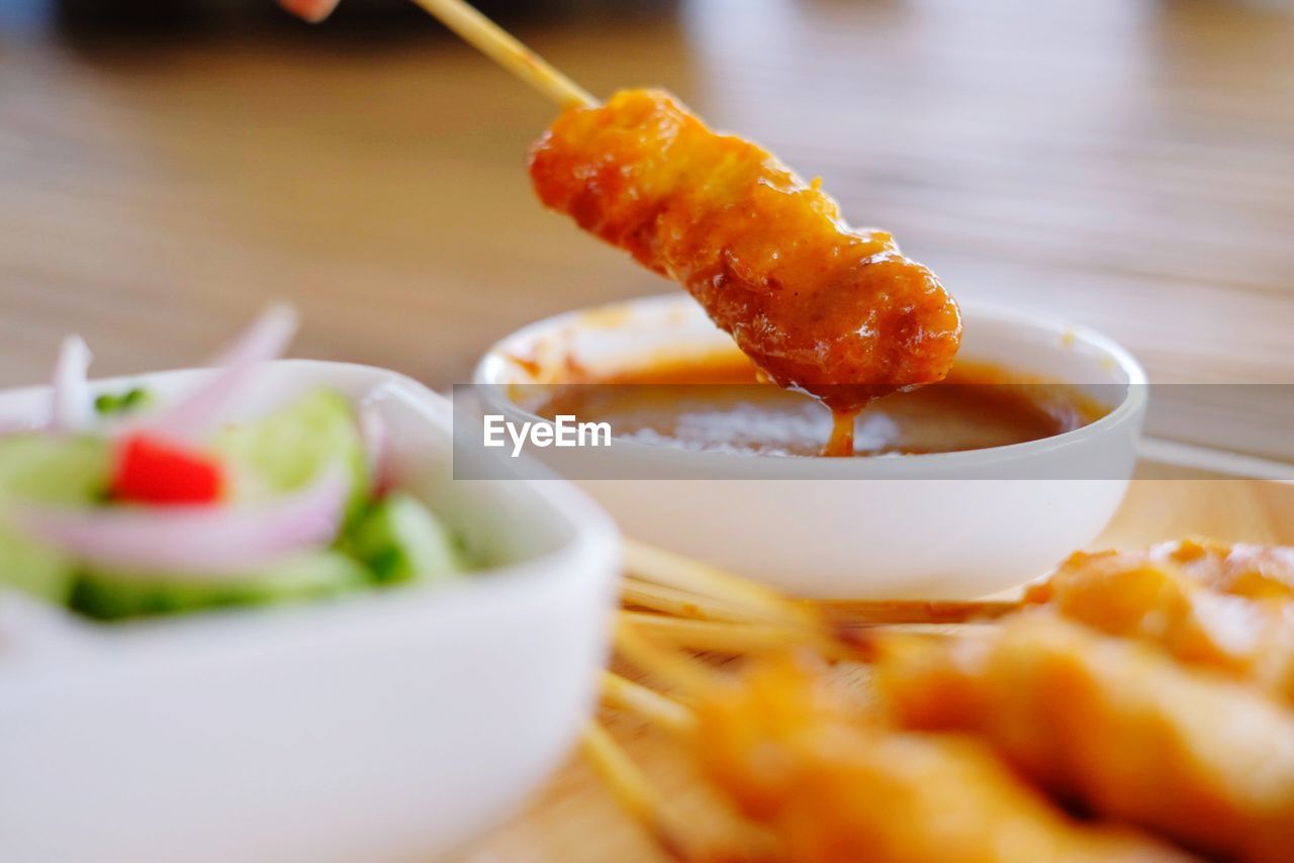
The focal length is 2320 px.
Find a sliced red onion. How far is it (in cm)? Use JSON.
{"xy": [224, 379], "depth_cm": 26.7}
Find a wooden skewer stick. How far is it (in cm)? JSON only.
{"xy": [721, 635], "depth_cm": 29.5}
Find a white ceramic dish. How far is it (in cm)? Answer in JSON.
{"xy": [848, 496], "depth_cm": 33.4}
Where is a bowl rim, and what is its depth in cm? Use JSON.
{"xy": [845, 464], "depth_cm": 33.2}
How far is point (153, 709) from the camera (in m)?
0.227
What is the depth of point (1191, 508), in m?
0.402
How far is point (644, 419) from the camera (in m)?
0.394
